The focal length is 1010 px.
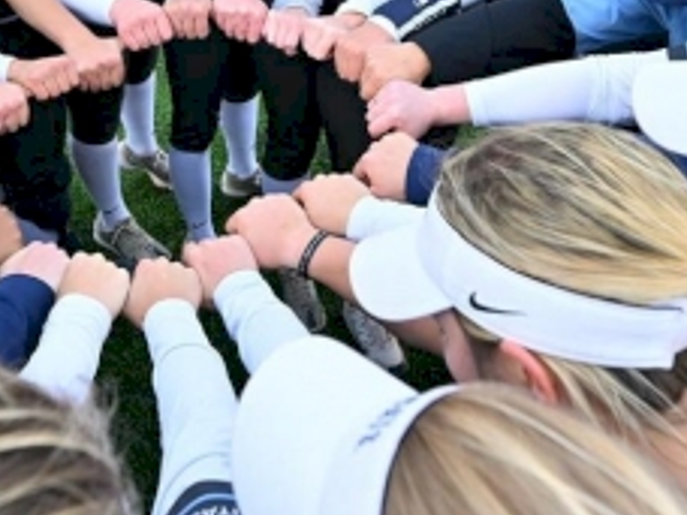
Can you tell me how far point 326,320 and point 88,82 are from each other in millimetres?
1308

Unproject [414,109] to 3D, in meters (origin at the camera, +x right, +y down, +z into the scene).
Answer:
(0.20, -0.43, 2.95)

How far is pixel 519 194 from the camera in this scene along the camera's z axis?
1.58m

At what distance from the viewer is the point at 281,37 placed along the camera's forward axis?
327 cm

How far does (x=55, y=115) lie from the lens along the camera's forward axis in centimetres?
342

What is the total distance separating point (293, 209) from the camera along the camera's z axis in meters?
2.70

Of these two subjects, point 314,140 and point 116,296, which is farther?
point 314,140

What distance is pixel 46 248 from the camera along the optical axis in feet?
7.74

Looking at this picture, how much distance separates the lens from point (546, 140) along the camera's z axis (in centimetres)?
164

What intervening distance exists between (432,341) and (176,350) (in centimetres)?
64

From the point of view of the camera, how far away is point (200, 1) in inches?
133

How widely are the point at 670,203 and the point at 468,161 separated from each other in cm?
32

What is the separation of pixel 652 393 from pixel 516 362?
19 cm

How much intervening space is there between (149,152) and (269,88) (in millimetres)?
1237

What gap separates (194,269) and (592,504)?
1596 millimetres

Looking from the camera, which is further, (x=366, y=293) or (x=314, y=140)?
(x=314, y=140)

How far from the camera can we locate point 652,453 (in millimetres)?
1522

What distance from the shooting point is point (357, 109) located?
132 inches

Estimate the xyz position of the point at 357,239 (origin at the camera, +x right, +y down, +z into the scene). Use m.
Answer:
(0.03, -0.05, 2.62)

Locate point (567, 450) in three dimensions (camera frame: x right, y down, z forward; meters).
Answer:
(0.22, 0.19, 1.09)
